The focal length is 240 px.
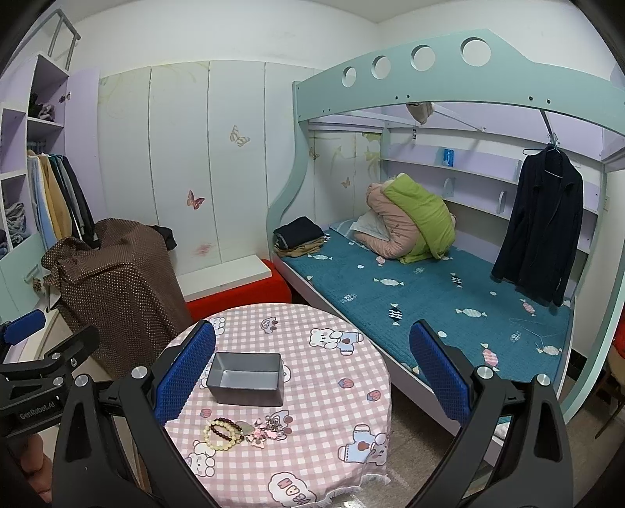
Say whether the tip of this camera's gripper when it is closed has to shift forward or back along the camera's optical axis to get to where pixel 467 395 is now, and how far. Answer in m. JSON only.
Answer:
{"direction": "back", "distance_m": 0.070}

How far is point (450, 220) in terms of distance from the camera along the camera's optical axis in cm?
143.9

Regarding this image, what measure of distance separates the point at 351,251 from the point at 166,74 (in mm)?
1769

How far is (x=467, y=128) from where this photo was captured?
4.234ft

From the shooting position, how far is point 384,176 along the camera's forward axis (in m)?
2.141

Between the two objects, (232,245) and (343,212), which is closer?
(232,245)

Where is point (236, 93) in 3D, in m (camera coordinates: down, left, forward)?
(-1.060, 0.499, 1.283)

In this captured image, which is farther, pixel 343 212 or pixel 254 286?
pixel 343 212

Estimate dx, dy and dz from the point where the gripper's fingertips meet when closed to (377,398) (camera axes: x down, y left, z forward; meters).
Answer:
(0.252, -0.129, 0.280)

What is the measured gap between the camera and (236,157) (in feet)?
4.788

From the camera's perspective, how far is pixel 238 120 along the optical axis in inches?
53.87

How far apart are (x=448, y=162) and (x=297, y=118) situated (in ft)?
3.744

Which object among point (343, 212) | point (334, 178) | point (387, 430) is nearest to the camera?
point (387, 430)

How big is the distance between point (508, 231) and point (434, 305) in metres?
0.661

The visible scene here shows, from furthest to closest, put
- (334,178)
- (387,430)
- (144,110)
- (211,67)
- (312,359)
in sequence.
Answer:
(334,178) → (211,67) → (144,110) → (312,359) → (387,430)

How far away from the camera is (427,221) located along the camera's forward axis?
54.95 inches

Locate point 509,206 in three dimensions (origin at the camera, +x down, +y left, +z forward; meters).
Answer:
(-0.316, -1.291, 1.169)

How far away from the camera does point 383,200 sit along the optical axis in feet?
5.091

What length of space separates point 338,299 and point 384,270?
1.331 ft

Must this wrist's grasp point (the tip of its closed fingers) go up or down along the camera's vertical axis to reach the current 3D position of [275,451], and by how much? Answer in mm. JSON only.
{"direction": "down", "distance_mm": 306}

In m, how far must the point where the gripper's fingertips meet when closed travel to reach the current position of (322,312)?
0.564

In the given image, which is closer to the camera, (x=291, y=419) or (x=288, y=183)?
(x=291, y=419)

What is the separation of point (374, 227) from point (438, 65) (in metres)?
1.189

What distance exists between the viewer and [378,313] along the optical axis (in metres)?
1.074

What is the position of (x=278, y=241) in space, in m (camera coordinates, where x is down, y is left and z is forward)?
(-0.087, 0.234, 1.651)

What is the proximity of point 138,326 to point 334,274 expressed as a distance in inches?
42.13

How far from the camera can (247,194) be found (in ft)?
5.232
